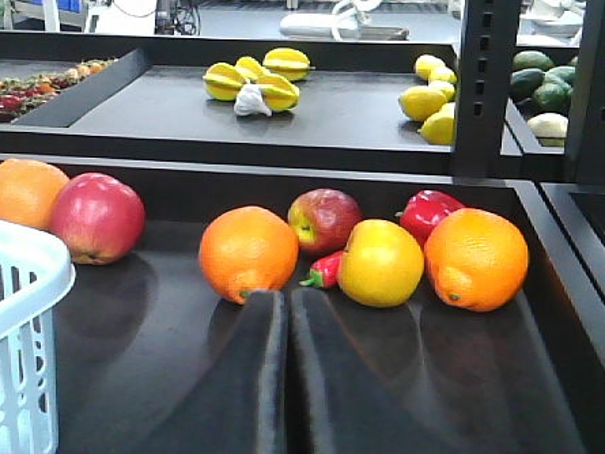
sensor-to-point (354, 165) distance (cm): 86.7
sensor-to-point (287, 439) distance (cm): 10.8
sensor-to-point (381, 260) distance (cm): 60.8
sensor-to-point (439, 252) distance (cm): 62.5
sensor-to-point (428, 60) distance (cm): 140.4
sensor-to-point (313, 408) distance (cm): 8.2
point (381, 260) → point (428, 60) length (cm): 90.4
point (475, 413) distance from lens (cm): 52.0
